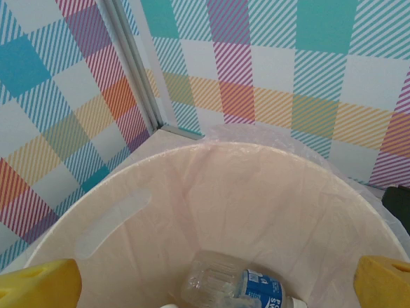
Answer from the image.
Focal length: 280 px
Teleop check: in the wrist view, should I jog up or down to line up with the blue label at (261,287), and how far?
Should be 8 inches down.
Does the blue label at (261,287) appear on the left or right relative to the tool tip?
I'm going with right.
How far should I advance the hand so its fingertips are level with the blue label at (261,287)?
Still 7 inches.
